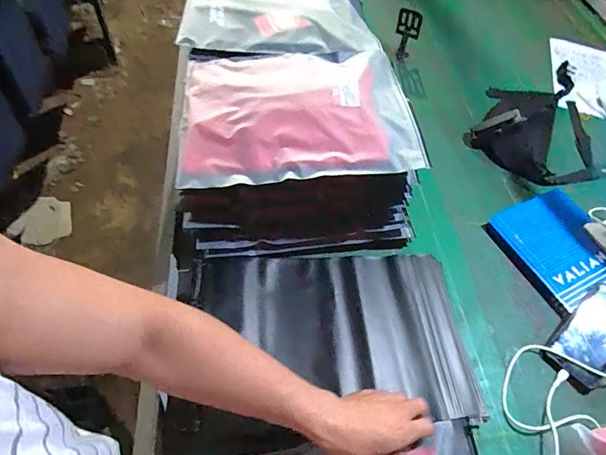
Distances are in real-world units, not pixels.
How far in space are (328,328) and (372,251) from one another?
15.5 cm

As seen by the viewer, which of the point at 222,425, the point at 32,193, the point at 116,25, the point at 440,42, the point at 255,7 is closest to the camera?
the point at 222,425

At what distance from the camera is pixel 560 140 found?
88.1 centimetres

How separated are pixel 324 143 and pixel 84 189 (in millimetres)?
1611

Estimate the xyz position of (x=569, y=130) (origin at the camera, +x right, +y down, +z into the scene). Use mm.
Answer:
(593, -215, 917)

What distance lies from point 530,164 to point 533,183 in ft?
0.133

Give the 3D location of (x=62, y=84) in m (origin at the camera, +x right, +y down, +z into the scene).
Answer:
(-1.184, -0.702, 2.131)

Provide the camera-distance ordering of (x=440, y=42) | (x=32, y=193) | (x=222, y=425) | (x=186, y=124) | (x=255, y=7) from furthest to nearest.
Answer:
(x=32, y=193), (x=440, y=42), (x=255, y=7), (x=186, y=124), (x=222, y=425)

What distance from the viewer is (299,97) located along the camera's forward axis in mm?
615

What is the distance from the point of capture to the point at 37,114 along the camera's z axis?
6.610ft

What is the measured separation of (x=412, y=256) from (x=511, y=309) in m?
0.178

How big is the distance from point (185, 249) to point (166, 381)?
0.891 feet

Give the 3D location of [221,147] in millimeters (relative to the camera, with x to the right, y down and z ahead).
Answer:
(-113, -111, 591)

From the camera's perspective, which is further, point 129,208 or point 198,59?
point 129,208

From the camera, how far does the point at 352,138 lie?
58.7 cm

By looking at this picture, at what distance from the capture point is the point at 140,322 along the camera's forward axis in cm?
36.8

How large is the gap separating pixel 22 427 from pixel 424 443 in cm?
45.5

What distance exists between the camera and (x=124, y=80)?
2449 millimetres

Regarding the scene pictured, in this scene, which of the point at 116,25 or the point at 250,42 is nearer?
the point at 250,42

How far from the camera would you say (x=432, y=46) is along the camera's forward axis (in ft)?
3.442

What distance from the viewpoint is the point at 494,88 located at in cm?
98.7

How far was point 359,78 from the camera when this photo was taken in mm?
639
